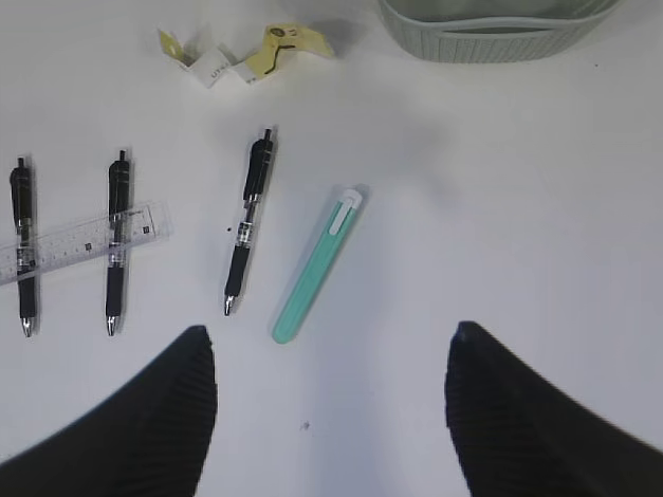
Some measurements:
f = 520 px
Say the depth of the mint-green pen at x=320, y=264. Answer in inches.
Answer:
Depth: 15.2 inches.
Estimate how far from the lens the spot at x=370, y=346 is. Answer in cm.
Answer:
The camera is 38.7 centimetres from the spot at x=370, y=346.
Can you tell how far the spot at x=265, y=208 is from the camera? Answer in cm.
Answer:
40.4 centimetres or so.
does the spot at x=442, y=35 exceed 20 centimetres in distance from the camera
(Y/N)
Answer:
Y
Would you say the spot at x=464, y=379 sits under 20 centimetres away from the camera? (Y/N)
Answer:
Y
